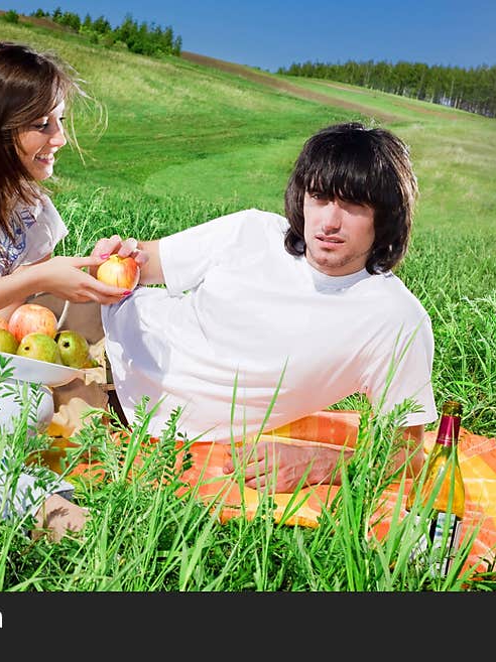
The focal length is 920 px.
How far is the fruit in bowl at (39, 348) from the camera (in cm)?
246.3
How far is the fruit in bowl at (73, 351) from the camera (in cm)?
260.9
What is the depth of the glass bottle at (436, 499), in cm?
192.2
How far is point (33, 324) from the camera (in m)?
2.60
